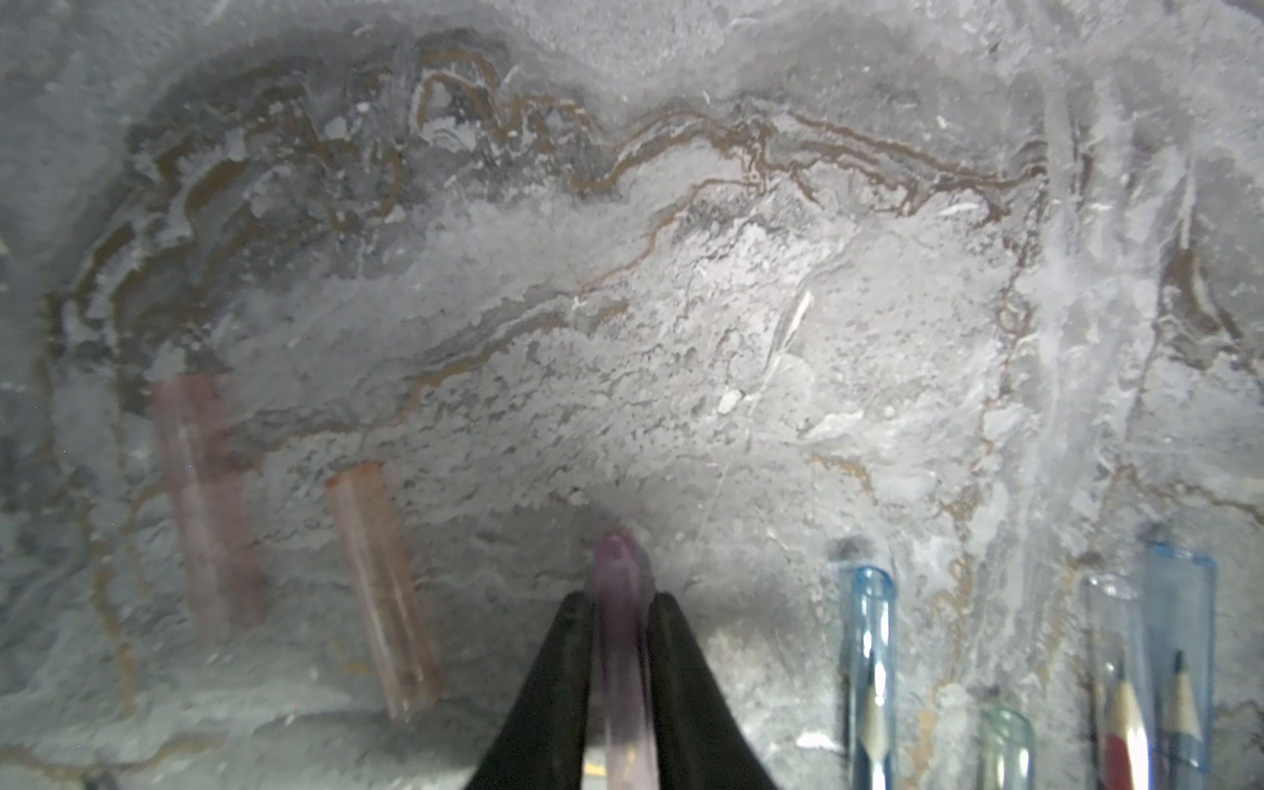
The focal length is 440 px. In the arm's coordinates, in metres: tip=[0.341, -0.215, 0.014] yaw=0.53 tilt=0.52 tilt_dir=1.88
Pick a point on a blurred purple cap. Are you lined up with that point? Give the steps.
Blurred purple cap: pixel (617, 567)
Where the gripper would land: (622, 624)
Offset right in the image ≈ -0.001 m
Offset up in the image ≈ 0.011 m
Image right, in the arm's axes = (cos(yaw), sin(yaw)) = (cos(0.53), sin(0.53)) = (0.863, 0.506)
Image up, in the arm's axes = (-sin(yaw), cos(yaw)) = (-0.506, 0.863)
Move = offset right × image right + offset up × image up = -0.001 × (0.863, 0.506) + 0.011 × (-0.506, 0.863) = (-0.006, 0.009) m
New position = tip + move = (0.341, -0.215) + (-0.006, 0.009) = (0.335, -0.206) m
Distance to move = √((-0.006)² + 0.009²) = 0.011 m
Lined up (within 0.02 m)? 0.011 < 0.02, so yes
